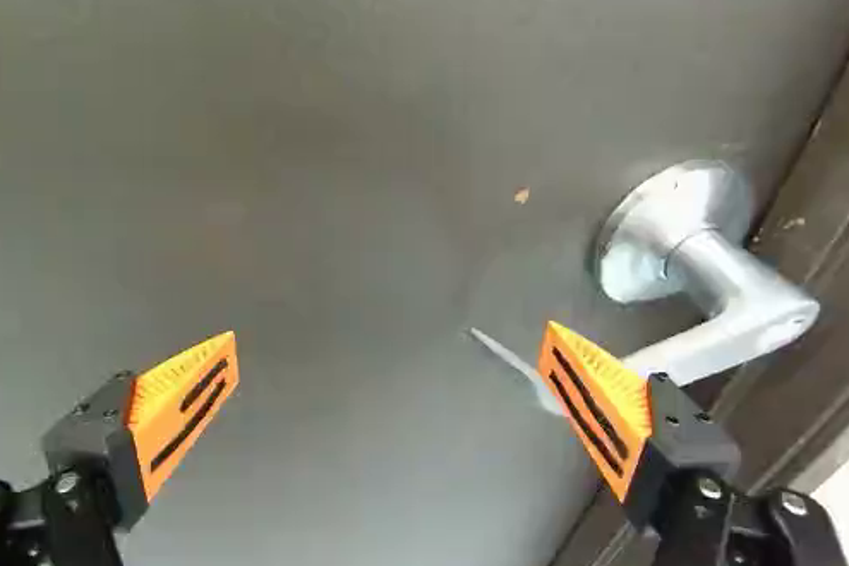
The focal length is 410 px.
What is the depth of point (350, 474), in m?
0.291
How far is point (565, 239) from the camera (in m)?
0.211
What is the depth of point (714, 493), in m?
0.104
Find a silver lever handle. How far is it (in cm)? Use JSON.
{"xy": [669, 240], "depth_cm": 20.4}
